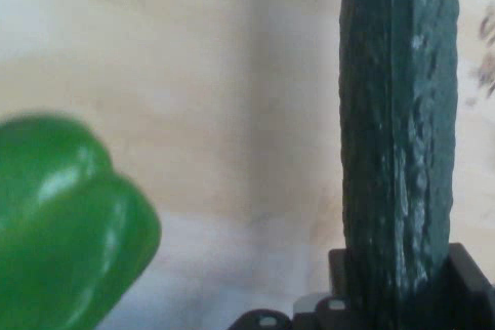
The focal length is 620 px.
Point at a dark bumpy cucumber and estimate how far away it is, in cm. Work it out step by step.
Location: (400, 138)
Endpoints: (342, 156), (454, 156)
Size in pixels = 454 - 342 = 112 px
Real size: about 2.9 cm
Distance from the camera = focal length * real size / size in pixels = 620 * 2.9 / 112 = 16.1 cm
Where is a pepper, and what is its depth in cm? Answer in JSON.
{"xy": [40, 261], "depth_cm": 16.5}
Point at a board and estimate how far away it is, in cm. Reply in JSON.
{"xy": [214, 108], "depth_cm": 24.3}
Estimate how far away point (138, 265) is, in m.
0.18
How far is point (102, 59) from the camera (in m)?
0.23
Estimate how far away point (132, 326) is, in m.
0.23
